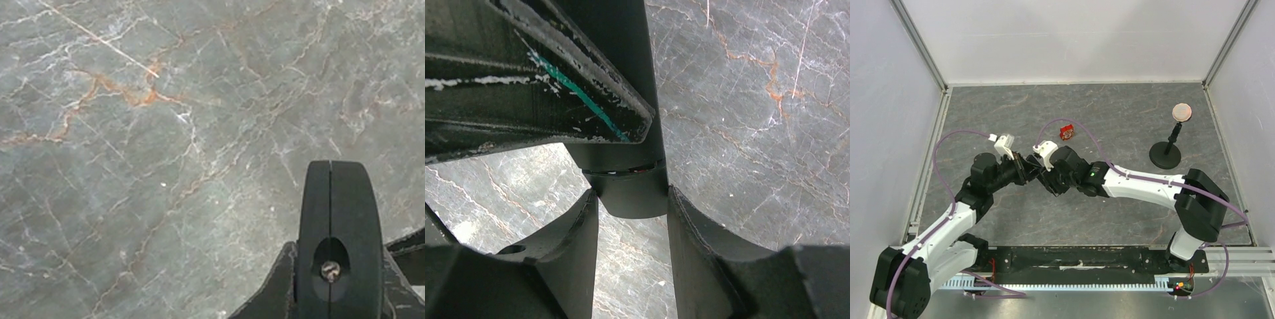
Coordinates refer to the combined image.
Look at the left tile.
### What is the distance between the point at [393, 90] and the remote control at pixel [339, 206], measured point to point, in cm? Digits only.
32.4

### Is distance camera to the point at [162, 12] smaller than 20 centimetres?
no

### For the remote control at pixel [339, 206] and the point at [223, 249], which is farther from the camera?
point at [223, 249]

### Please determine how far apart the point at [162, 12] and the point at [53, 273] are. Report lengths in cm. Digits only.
14.7

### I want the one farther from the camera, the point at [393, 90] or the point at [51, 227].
point at [393, 90]

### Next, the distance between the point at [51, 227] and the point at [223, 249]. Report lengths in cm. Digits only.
8.2

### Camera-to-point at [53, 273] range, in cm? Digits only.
25.2

